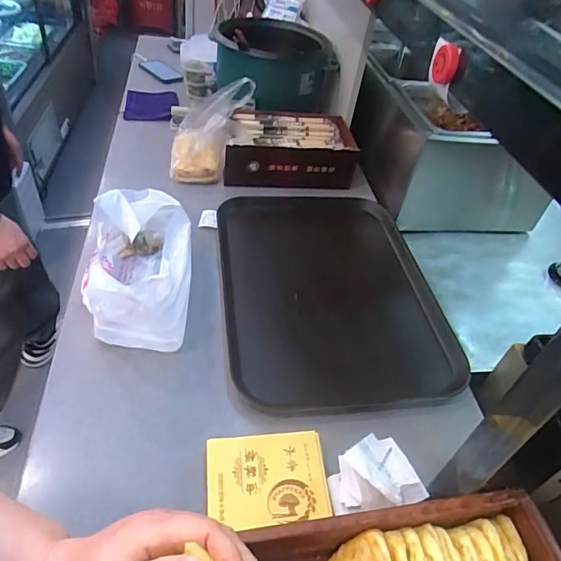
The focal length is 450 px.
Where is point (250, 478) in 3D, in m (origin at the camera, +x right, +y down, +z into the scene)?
(-0.034, 0.227, 0.518)

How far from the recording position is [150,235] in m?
0.76

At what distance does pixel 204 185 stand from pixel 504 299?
636 millimetres

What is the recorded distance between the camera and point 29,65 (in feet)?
6.45

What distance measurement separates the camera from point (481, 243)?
968 mm

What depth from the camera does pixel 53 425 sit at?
0.58 meters

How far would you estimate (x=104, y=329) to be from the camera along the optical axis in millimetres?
619

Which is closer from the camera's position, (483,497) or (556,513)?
(483,497)

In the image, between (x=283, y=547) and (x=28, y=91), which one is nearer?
(x=283, y=547)

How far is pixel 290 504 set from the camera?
1.655ft

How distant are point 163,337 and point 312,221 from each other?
39.6cm

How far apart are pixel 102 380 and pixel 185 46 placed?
1219 millimetres

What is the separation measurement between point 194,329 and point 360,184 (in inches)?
20.82

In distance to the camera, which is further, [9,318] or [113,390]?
[9,318]

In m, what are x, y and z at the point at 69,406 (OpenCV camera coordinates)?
(-0.277, 0.166, 0.593)

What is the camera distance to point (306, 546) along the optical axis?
0.45 metres

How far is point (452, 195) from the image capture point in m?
0.93

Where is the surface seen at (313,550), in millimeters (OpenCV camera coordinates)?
(34, 276, 460)

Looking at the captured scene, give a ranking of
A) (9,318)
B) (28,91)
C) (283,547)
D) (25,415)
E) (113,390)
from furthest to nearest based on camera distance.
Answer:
(28,91) > (25,415) > (9,318) > (113,390) > (283,547)

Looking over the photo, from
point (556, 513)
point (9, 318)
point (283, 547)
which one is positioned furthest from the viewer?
point (9, 318)

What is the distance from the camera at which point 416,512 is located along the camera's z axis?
0.43 meters

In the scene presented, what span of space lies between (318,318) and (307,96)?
0.58 metres

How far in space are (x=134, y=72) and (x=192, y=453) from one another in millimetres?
1183
